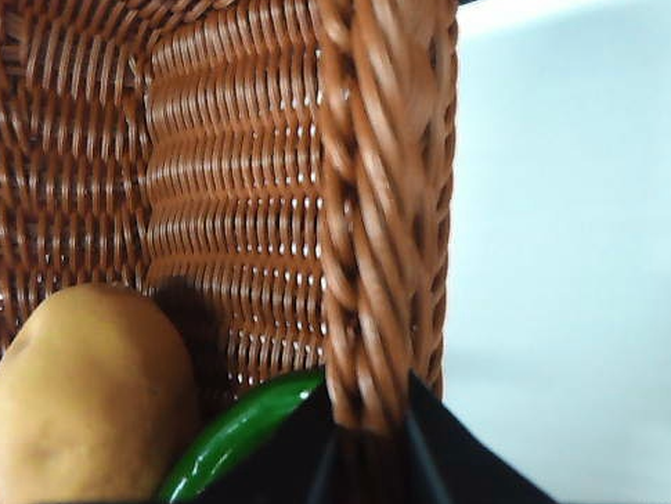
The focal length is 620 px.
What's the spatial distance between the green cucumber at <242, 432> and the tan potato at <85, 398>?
The distance is about 49 millimeters.
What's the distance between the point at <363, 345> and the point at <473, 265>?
~278 millimeters
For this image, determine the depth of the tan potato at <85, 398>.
Somewhere near 185 millimeters.
